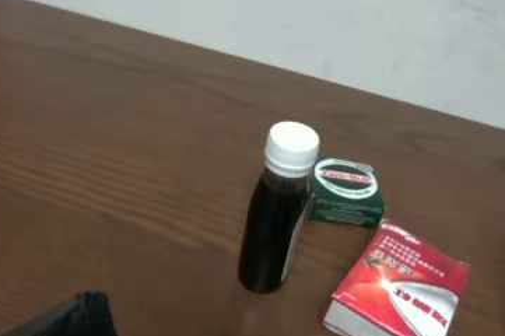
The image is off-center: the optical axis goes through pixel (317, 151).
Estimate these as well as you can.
Please provide the camera-relative position of the bottle as an (x, y, z) triple in m, using the convention x right, y down, z forward.
Answer: (-0.025, 0.037, 0.267)
